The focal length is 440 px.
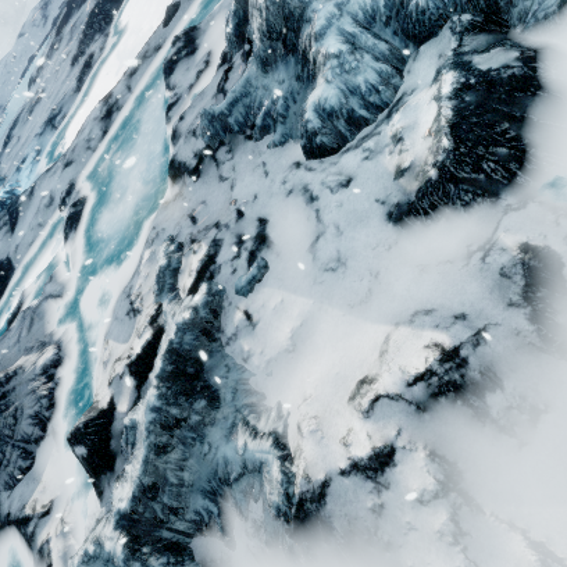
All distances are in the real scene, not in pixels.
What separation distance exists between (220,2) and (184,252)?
26.1 feet

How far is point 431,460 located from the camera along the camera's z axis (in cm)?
321

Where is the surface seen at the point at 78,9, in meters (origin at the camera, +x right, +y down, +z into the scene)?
(-14.42, -19.25, 29.20)

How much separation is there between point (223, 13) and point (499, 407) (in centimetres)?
1016

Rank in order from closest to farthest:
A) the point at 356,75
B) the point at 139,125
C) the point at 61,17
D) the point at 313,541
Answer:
1. the point at 313,541
2. the point at 356,75
3. the point at 139,125
4. the point at 61,17

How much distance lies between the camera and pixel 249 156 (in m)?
6.31

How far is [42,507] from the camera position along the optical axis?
6090 millimetres

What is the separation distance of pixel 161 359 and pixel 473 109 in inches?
155

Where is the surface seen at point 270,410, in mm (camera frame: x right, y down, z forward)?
(-151, 1214, 4305)

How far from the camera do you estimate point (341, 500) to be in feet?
11.3

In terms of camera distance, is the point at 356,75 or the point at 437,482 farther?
the point at 356,75

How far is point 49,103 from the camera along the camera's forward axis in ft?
74.1

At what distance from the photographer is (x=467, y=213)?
3826 mm

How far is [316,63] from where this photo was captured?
5.28 m

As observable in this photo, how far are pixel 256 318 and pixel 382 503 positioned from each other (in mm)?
2209

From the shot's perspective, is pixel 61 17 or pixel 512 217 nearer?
pixel 512 217

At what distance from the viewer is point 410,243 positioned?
13.5 ft

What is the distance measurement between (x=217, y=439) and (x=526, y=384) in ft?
8.90

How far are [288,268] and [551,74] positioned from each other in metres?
2.85

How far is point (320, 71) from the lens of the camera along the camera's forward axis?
17.1 feet

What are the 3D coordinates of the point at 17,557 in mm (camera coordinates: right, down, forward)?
(-4085, 4198, 6447)

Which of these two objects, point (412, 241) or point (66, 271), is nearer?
point (412, 241)

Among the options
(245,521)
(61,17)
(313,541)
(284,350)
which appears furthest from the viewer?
(61,17)
